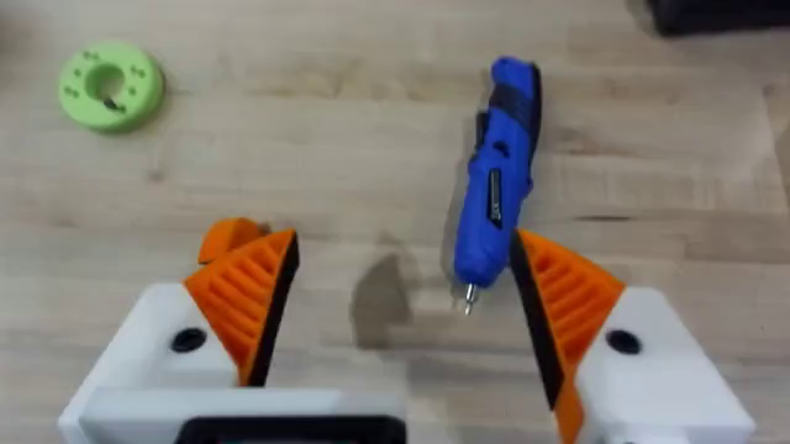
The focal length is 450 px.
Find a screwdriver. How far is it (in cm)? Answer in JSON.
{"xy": [509, 122], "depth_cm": 37.9}
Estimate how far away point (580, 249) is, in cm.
39.7
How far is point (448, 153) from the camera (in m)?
0.415
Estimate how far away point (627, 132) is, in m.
0.415
